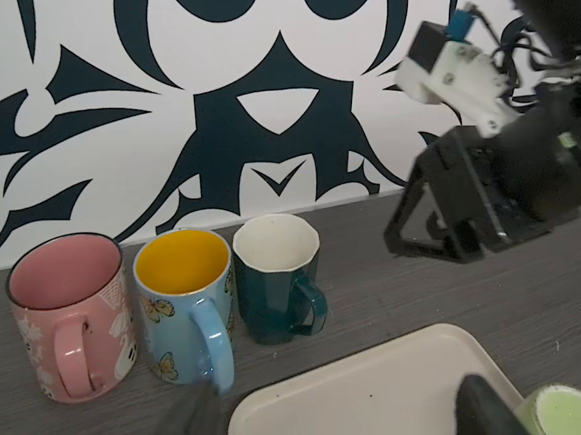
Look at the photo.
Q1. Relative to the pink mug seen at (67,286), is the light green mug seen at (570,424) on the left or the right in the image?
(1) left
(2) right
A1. (2)

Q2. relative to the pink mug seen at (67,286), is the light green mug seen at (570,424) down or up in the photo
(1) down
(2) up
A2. (1)

